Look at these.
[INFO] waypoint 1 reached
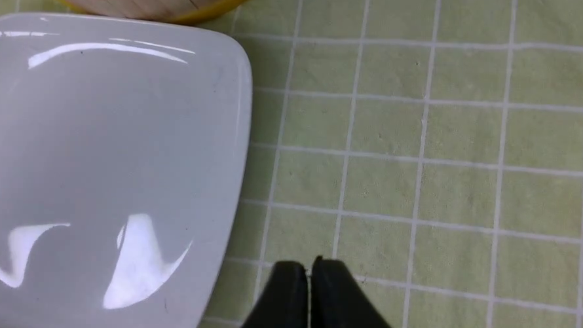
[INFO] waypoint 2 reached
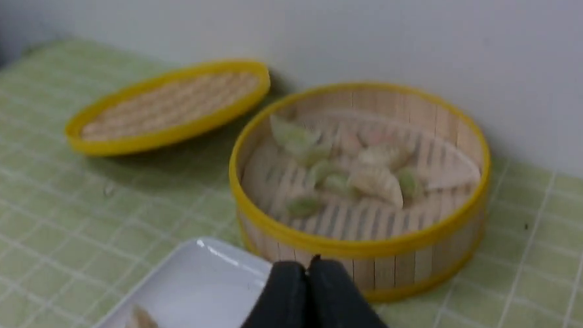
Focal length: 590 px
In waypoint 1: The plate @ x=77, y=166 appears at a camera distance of 436 mm.
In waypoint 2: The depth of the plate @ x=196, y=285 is 572 mm.
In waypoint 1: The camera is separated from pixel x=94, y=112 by 441 mm.
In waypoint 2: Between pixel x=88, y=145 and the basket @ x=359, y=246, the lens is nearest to the basket @ x=359, y=246.
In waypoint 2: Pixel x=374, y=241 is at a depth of 499 mm.
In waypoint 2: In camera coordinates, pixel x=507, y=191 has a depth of 636 mm.
